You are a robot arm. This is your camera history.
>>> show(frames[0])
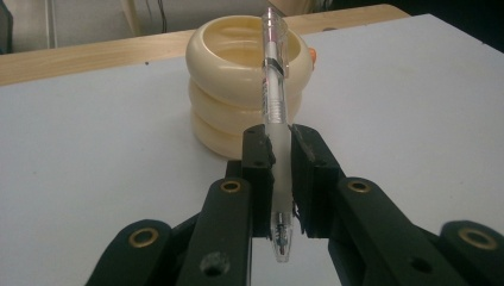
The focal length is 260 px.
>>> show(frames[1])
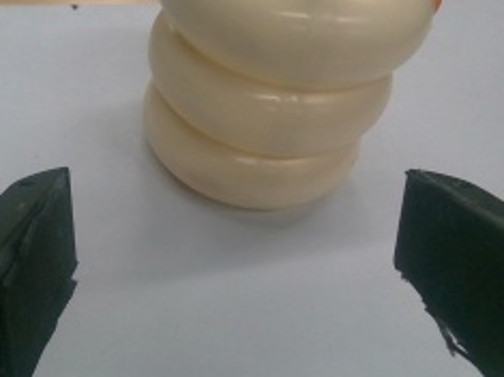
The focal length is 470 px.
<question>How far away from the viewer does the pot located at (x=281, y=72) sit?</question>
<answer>0.154 meters</answer>
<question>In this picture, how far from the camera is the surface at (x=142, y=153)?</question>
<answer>0.216 meters</answer>
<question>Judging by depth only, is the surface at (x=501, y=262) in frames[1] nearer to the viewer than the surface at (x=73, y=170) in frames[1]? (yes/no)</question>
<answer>yes</answer>
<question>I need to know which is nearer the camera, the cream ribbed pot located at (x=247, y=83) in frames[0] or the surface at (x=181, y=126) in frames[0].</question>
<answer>the cream ribbed pot located at (x=247, y=83) in frames[0]</answer>
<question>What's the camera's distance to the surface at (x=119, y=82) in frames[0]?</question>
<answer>0.299 meters</answer>
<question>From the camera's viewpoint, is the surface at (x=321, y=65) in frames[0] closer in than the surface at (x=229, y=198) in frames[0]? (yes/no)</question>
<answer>no</answer>
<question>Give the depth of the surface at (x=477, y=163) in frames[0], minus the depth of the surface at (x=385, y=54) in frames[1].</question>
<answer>0.121 meters</answer>
